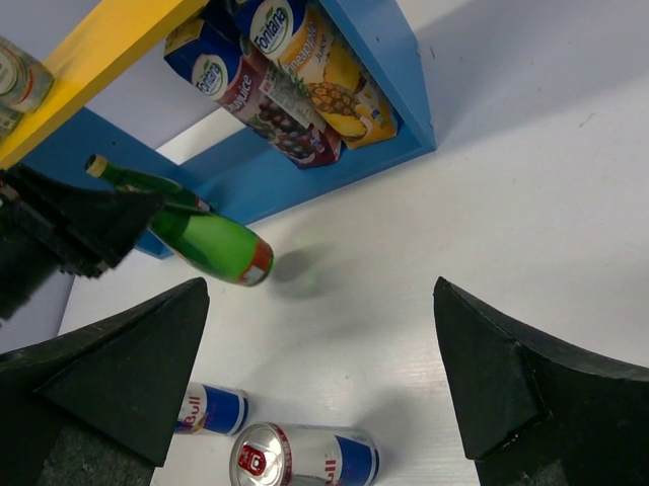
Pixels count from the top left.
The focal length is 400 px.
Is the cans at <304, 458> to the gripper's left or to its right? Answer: Going by the photo, left.
